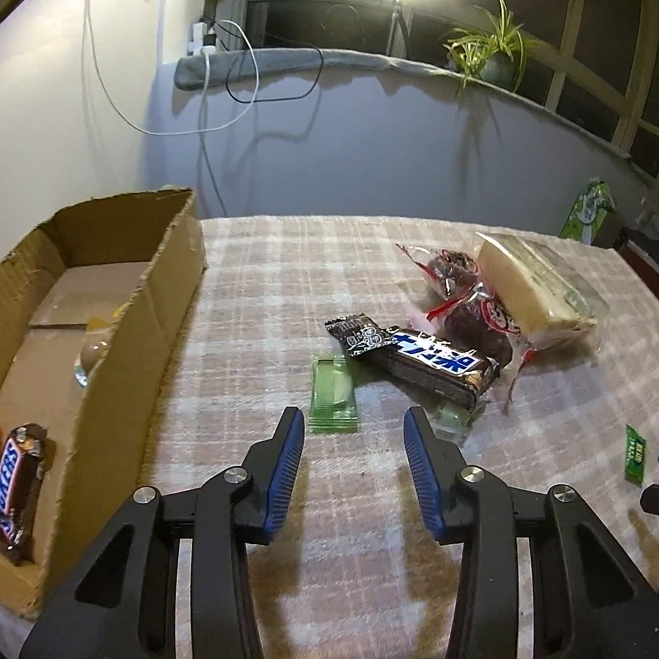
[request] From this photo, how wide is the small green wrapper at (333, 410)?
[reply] 2.1 cm
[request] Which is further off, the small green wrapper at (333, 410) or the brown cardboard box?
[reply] the brown cardboard box
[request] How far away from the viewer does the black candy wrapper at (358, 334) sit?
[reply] 16.8 cm
